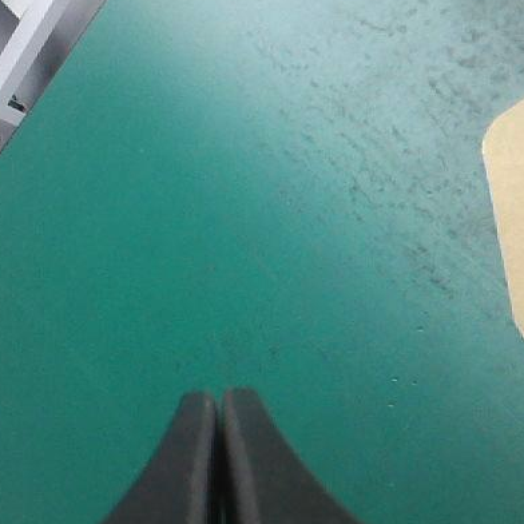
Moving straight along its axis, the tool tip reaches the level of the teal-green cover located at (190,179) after 36.6 centimeters.
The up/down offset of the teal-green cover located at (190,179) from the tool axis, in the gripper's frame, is 3.8 centimeters down.
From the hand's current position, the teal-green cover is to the left.
